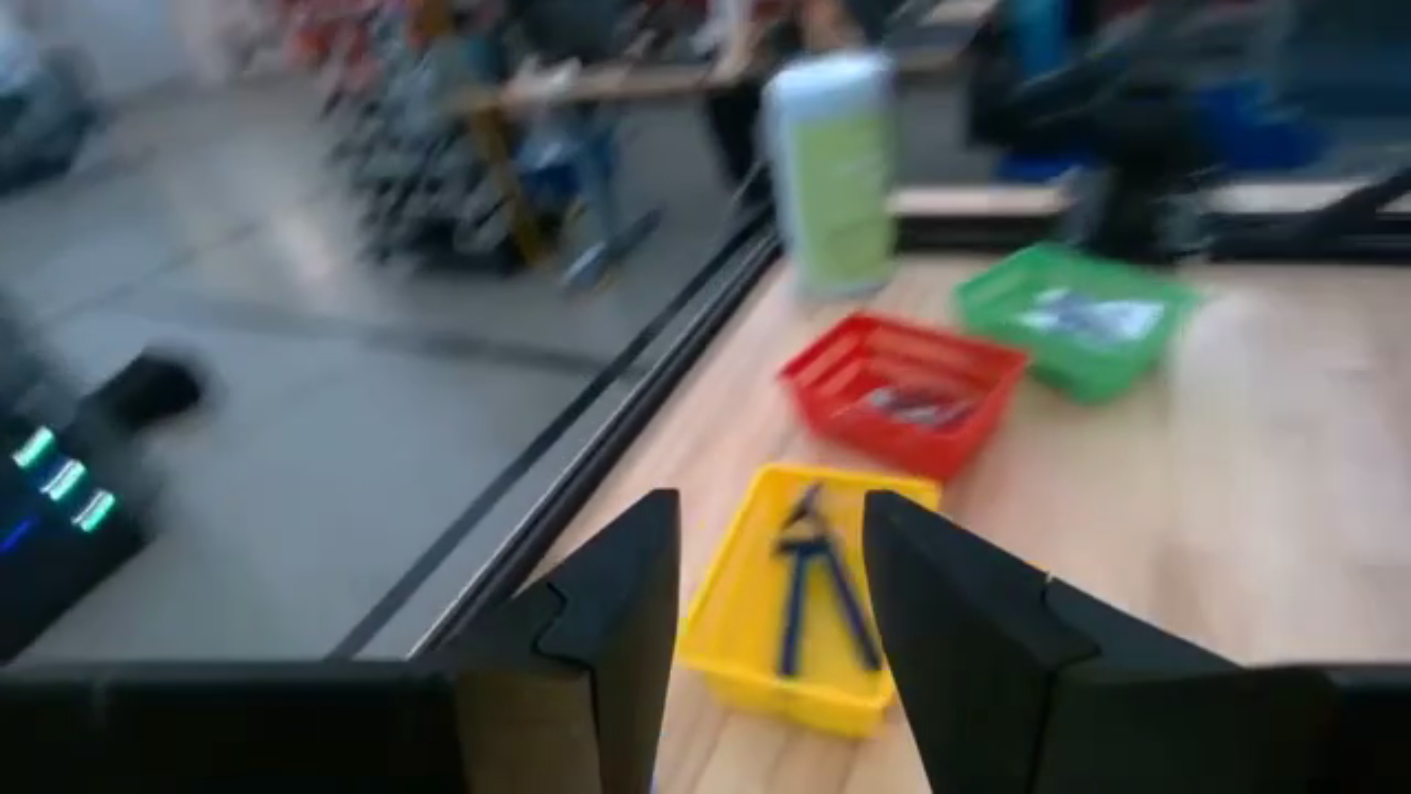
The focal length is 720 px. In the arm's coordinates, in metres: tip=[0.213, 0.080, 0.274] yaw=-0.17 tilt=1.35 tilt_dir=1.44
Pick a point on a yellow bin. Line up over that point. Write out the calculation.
Yellow bin: at (750, 640)
Going straight down, the gripper lands: below the picture
Error right in the picture ≈ -0.032 m
Error up in the picture ≈ 0.198 m
Picture right, in the arm's axes = (cos(yaw), sin(yaw)) = (cos(-0.17), sin(-0.17)) = (0.986, -0.169)
Picture up, in the arm's axes = (-sin(yaw), cos(yaw)) = (0.169, 0.986)
Move = error right × picture right + error up × picture up = -0.032 × (0.986, -0.169) + 0.198 × (0.169, 0.986) = (0.002, 0.201) m
New position = tip + move = (0.213, 0.080) + (0.002, 0.201) = (0.215, 0.281) m
Distance to move = √(0.002² + 0.201²) = 0.201 m
Lined up to begin with (within 0.02 m)? 0.201 ≥ 0.02, so no
